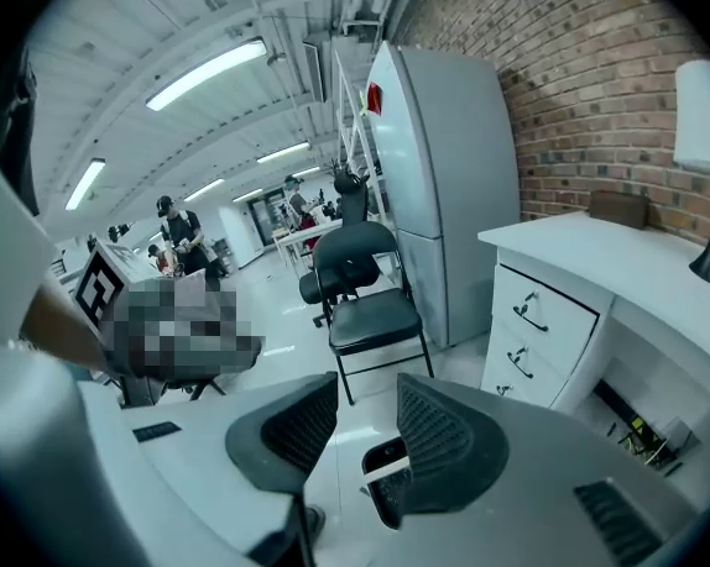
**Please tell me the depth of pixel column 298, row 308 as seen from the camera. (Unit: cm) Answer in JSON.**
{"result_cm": 205.9}

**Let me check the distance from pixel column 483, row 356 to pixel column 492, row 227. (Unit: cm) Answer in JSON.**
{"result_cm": 68.2}

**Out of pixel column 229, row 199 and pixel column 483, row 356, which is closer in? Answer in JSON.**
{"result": "pixel column 483, row 356"}

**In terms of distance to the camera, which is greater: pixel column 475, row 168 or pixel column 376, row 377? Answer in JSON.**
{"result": "pixel column 376, row 377"}

